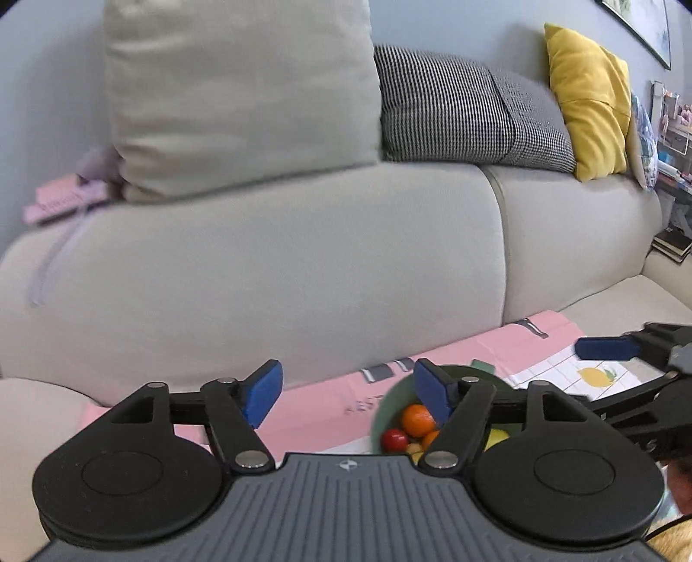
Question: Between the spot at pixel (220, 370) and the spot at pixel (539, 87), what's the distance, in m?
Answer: 0.856

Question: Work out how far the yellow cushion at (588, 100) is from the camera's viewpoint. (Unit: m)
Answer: 0.516

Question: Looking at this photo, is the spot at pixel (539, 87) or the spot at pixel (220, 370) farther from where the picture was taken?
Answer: spot at pixel (539, 87)

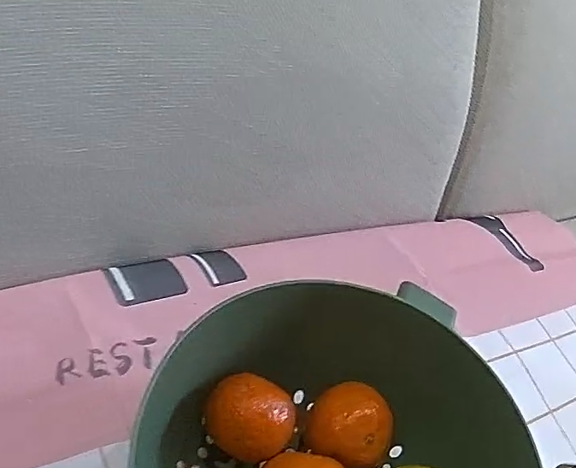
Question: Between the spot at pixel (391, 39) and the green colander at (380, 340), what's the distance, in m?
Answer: 0.223

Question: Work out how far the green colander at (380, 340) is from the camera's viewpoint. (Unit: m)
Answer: 0.318

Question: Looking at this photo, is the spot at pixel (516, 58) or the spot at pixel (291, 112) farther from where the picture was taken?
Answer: spot at pixel (516, 58)

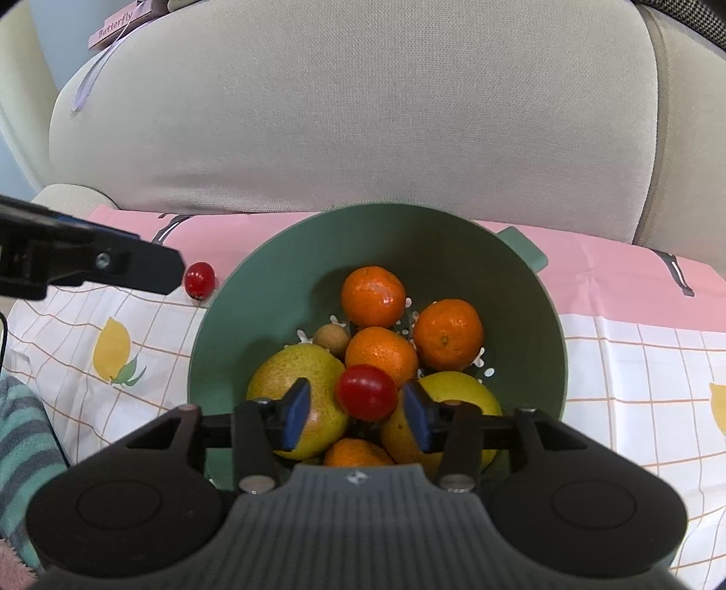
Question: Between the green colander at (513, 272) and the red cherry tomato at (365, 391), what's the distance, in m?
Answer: 0.104

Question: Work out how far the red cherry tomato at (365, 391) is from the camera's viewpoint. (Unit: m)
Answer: 0.168

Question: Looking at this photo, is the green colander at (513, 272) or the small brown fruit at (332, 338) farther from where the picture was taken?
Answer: small brown fruit

